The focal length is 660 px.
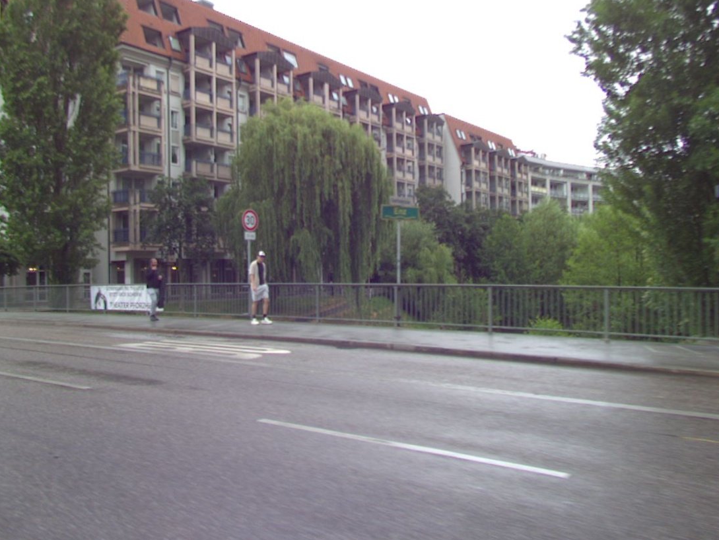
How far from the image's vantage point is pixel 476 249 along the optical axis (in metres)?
76.3

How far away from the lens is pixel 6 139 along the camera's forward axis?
32088 millimetres

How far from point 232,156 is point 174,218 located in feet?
49.7

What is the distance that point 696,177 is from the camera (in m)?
16.1

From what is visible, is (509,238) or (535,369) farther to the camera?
(509,238)

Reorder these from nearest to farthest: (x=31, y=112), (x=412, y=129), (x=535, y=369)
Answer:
(x=535, y=369)
(x=31, y=112)
(x=412, y=129)

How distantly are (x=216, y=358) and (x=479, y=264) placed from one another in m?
66.0

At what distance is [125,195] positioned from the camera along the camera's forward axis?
4615 centimetres

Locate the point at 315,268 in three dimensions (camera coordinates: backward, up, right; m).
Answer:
(-44.89, 0.14, -3.04)

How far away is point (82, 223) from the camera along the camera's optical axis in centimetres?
3301

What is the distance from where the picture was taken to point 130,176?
4846cm

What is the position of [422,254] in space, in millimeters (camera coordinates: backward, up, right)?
(-60429, 1348, 5613)

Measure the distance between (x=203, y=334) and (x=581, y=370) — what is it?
887 centimetres

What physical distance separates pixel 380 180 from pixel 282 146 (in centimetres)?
765

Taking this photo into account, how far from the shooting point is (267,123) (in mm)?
43930

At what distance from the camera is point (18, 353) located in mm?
11529

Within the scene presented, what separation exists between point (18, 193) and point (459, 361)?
28850 millimetres

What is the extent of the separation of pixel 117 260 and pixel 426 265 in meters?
27.6

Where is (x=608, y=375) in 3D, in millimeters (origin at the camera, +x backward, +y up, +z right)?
(-9504, -1437, 3460)

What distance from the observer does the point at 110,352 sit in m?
11.9

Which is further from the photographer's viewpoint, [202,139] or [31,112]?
[202,139]

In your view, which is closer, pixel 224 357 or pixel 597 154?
pixel 224 357

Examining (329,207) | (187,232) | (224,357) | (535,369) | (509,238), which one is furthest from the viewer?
(509,238)
